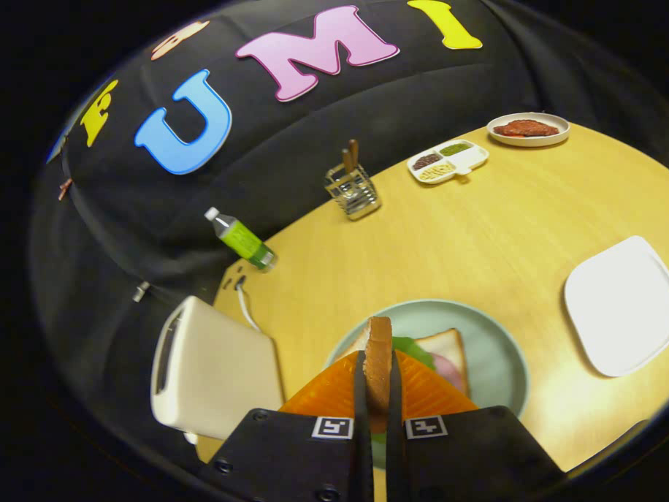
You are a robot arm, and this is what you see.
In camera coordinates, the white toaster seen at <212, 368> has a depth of 0.211 meters.
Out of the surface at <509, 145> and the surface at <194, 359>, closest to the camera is the surface at <194, 359>.
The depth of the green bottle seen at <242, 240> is 0.529 meters.
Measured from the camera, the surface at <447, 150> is 0.448 meters away.
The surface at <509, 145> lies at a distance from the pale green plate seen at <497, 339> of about 0.474 meters.
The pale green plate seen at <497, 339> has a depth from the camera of 0.167 meters.
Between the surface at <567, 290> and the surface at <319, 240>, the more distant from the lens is the surface at <319, 240>.
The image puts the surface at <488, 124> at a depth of 0.416 meters.
